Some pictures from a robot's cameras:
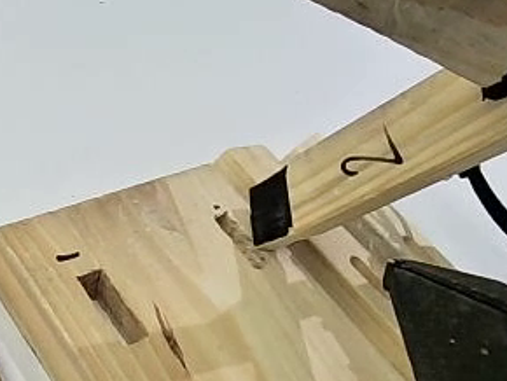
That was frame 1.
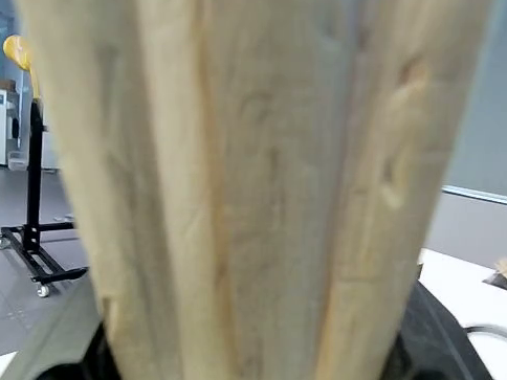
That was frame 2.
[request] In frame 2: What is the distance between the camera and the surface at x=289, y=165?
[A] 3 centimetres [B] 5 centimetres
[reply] [B]
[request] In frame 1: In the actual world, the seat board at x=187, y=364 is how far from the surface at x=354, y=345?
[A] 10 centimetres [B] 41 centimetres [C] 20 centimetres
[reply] [A]
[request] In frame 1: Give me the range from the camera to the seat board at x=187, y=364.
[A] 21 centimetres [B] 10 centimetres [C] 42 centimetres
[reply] [A]
